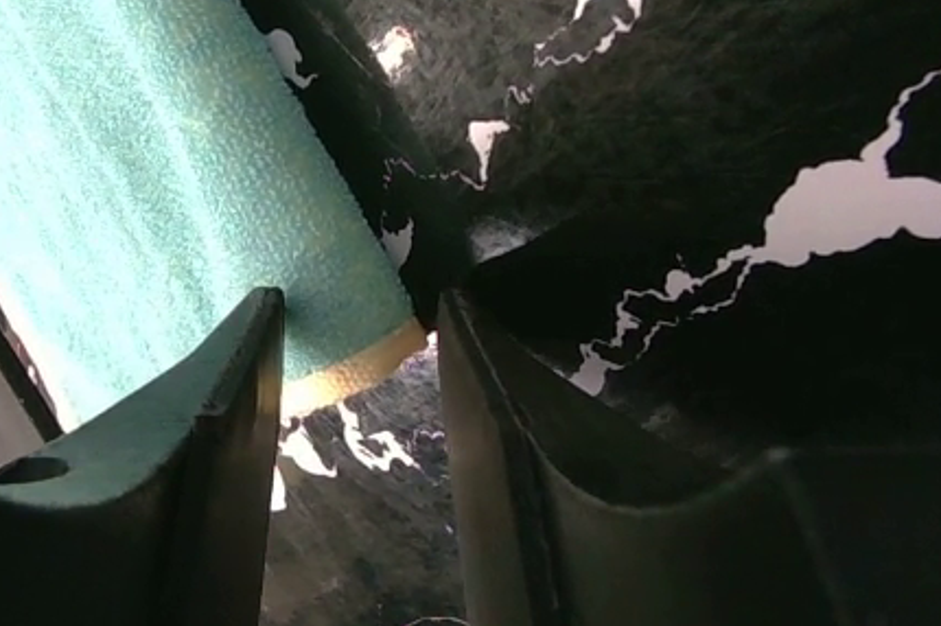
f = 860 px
**Find: distance between gripper tips and the light blue towel at 95,114.
1) 5.8 centimetres
2) 3.8 centimetres
3) 8.8 centimetres**
3)

